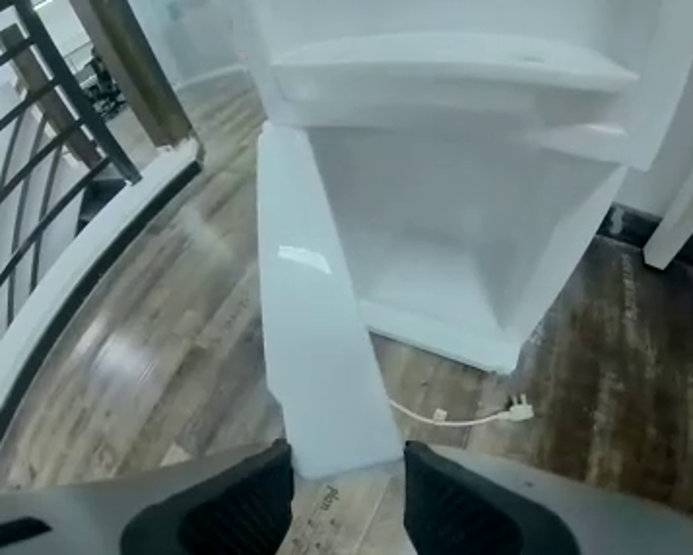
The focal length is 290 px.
Operator: Is the gap between the camera and point (175, 449) smaller than 0.3 meters? Return JSON.
Robot: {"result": false}
Operator: Point (365, 464) is how far from the camera in metres? Round it. Return JSON.
Robot: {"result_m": 0.09}
Operator: Distance of point (447, 369) from the lens in metres? Round it. Return JSON.
Robot: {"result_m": 0.46}
Operator: How far is point (447, 369) to point (604, 195) in metres? Round it. Return JSON.
Robot: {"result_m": 0.36}
